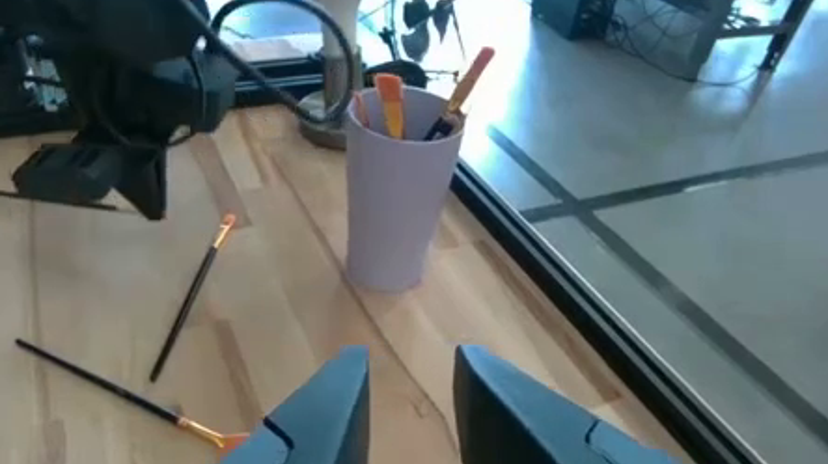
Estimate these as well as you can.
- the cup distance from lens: 37.2 cm.
